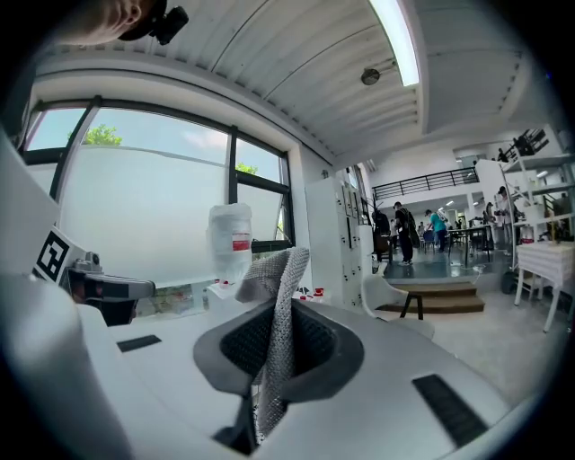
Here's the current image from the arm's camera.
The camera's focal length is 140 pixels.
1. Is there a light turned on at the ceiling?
Yes, it's on.
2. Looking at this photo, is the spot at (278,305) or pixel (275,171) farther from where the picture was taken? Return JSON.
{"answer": "pixel (275,171)"}
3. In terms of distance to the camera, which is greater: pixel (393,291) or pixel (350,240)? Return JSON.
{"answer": "pixel (350,240)"}
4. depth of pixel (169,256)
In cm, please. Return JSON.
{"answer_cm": 95}
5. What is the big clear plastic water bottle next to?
It is next to the window.
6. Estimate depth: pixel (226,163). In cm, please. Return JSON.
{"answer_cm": 136}
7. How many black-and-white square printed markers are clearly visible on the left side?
One marker.
